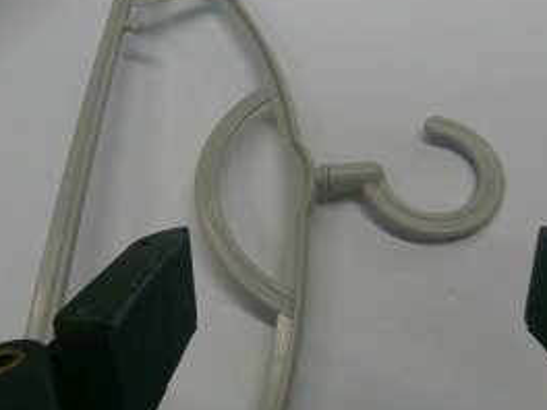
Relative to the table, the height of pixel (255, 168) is 0.0 centimeters.
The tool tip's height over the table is 7.2 centimeters.
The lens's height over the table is 17.4 centimeters.
